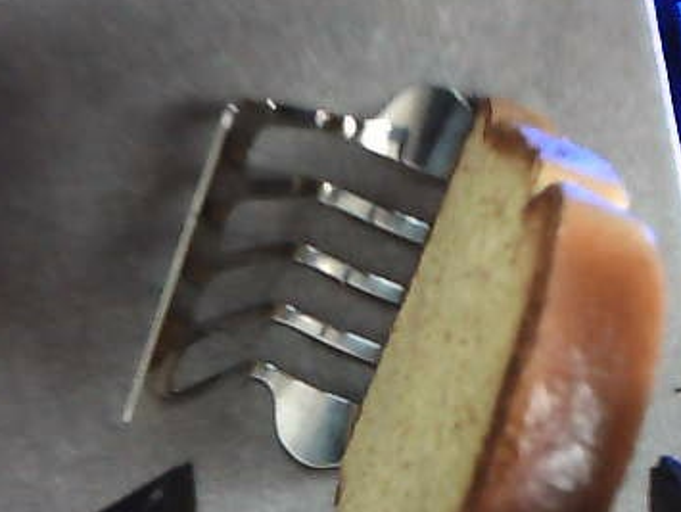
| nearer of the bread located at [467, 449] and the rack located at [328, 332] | The bread |
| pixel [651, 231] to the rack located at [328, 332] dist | 10 cm |
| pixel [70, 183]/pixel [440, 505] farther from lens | Pixel [70, 183] |
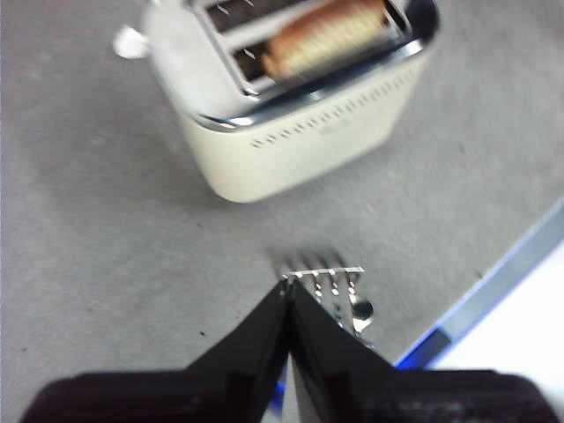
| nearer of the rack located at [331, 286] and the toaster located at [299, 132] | The toaster |
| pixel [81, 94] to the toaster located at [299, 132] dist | 34 cm |
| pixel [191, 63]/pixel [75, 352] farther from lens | Pixel [75, 352] |
